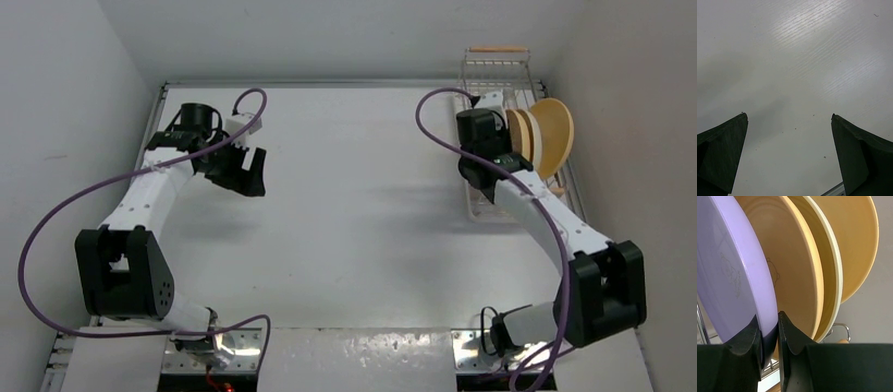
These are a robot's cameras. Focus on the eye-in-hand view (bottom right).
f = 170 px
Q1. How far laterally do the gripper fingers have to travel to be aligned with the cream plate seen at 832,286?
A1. right by 5.1 cm

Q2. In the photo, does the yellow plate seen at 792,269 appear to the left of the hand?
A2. no

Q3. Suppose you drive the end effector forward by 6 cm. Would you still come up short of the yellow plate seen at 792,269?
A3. no

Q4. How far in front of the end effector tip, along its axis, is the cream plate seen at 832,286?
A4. 1.1 cm

